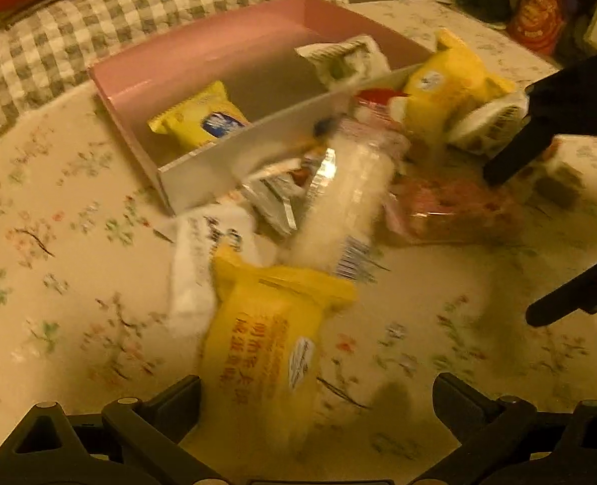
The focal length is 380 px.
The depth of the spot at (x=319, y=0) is 36 centimeters.
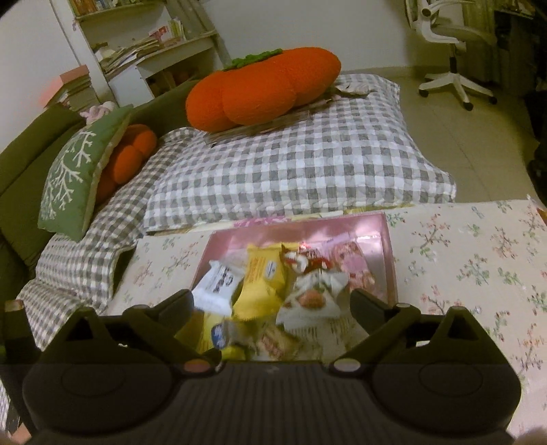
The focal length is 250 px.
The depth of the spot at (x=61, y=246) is 54 centimeters.
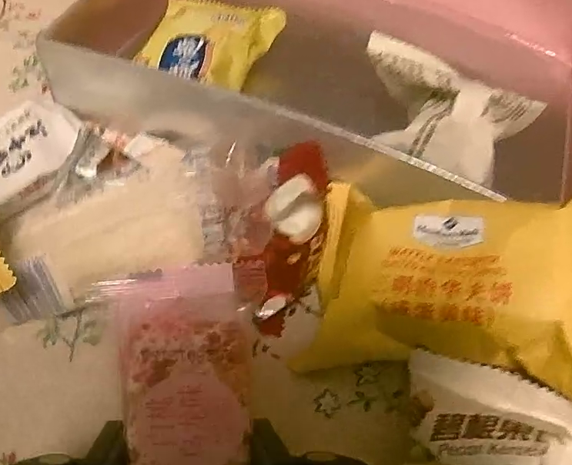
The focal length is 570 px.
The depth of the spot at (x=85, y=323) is 21 centimeters.
